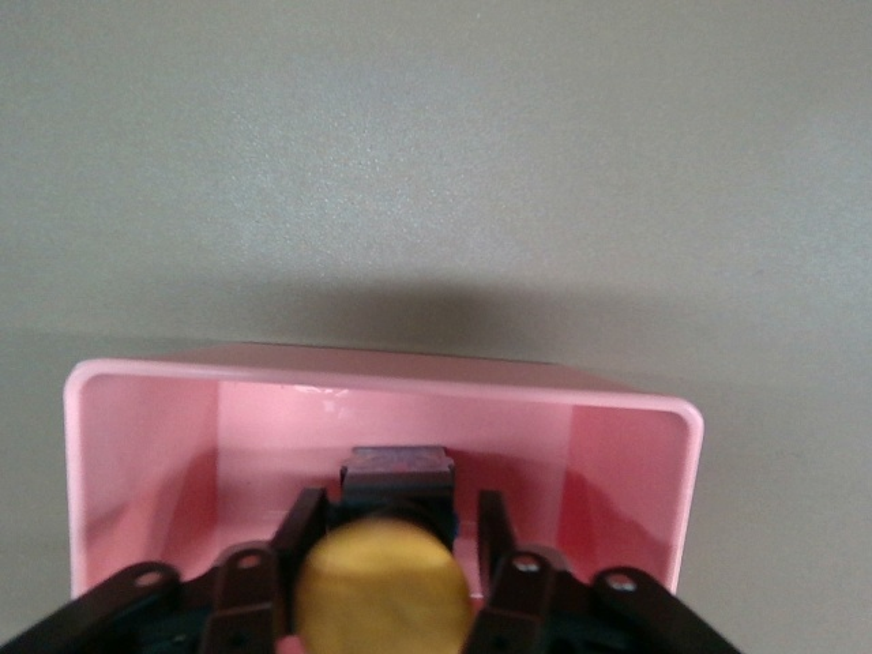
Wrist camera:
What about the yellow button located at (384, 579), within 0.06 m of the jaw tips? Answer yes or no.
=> Yes
